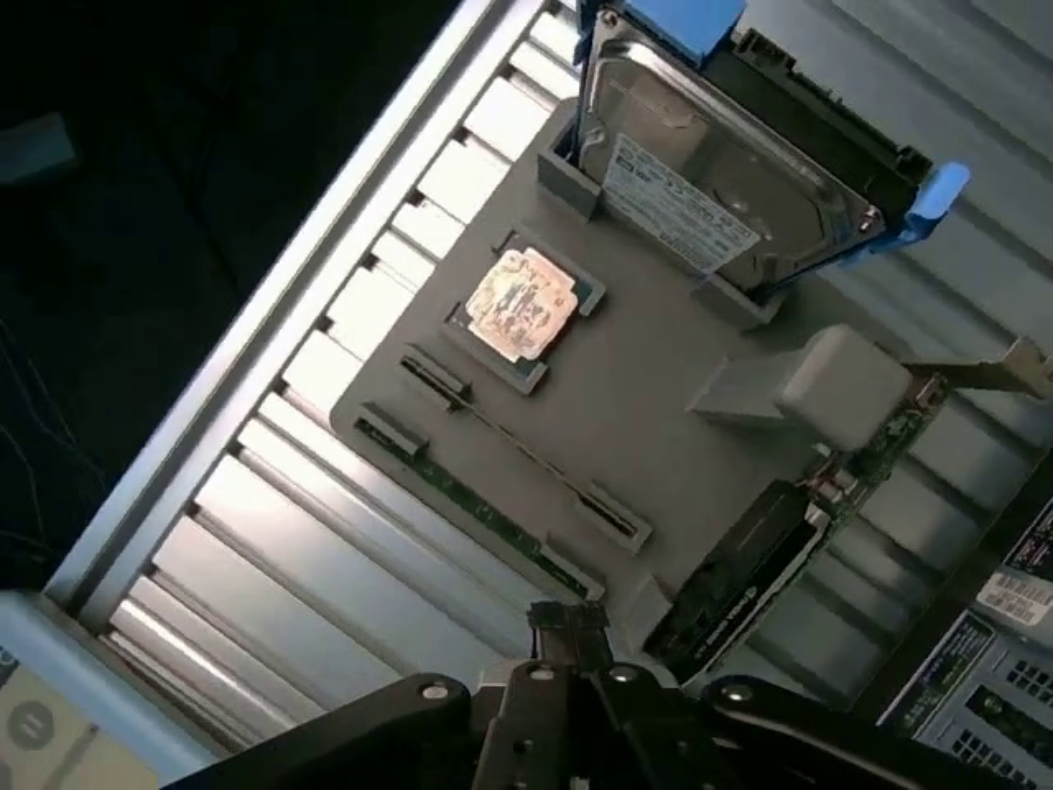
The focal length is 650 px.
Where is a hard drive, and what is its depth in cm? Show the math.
Position in the image: (729, 160)
Opposite edges: (591, 53), (850, 247)
Size in the image = √((850 − 591)² + (247 − 53)²) = 324 px
True size ≈ 9.9 cm
Distance from the camera = focal length × true size / size in the image = 650 × 9.9 / 324 = 19.9 cm
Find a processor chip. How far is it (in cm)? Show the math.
Position in the image: (524, 300)
Opposite edges: (489, 346), (552, 264)
Size in the image = √((552 − 489)² + (346 − 264)²) = 103 px
True size ≈ 4.9 cm
Distance from the camera = focal length × true size / size in the image = 650 × 4.9 / 103 = 30.9 cm
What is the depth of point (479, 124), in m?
0.328
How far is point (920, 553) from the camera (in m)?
0.325
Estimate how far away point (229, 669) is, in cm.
33.8
